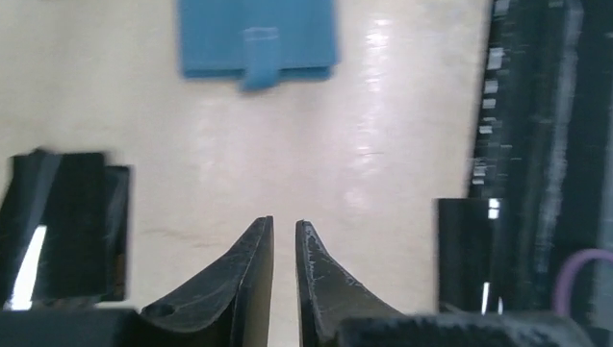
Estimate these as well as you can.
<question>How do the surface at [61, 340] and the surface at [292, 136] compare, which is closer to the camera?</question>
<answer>Looks like the surface at [61, 340].</answer>
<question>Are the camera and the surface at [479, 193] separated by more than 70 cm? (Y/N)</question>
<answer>N</answer>
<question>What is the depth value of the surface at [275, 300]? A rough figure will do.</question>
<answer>About 28 cm from the camera.</answer>
